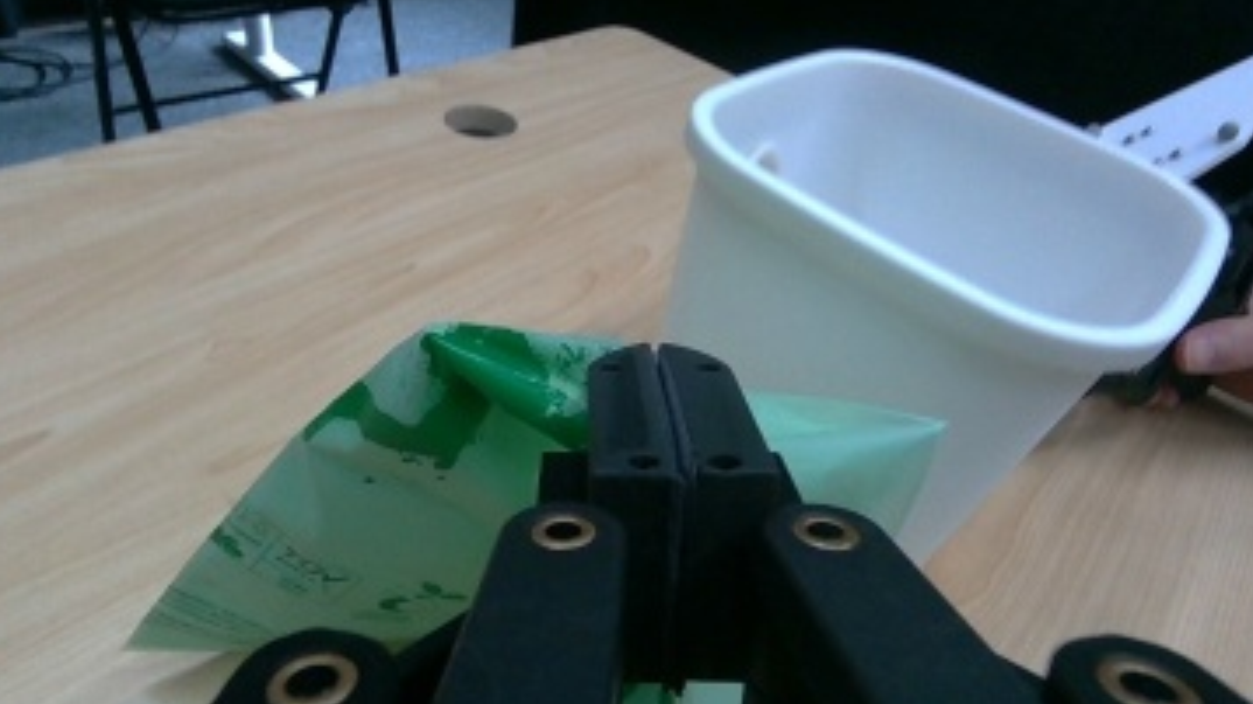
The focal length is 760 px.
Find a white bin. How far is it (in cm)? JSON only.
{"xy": [922, 281], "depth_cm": 15.6}
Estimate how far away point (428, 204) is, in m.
0.431
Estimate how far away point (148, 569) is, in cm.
24.8
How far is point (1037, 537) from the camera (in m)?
0.320
